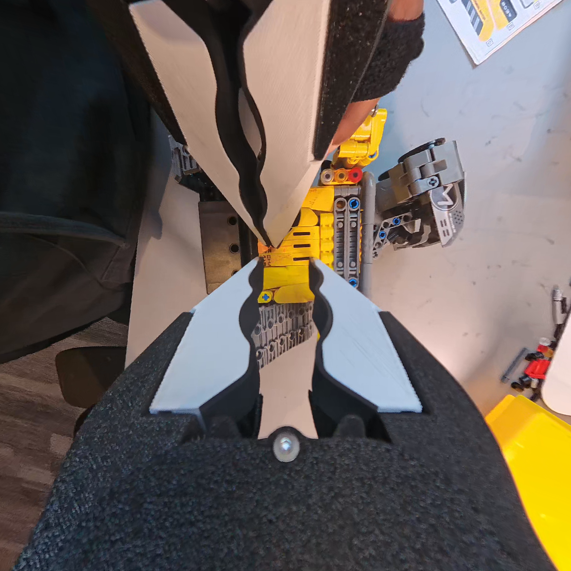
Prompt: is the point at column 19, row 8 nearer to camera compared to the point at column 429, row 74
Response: yes

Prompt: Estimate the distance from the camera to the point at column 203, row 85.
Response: 8.6 cm

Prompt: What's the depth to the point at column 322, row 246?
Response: 15.4 cm

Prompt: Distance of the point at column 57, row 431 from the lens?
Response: 121.3 cm

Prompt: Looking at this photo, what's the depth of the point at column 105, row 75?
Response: 19.2 cm

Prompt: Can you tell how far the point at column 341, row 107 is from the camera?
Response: 7.6 cm

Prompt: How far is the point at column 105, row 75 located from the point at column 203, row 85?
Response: 17.8 cm

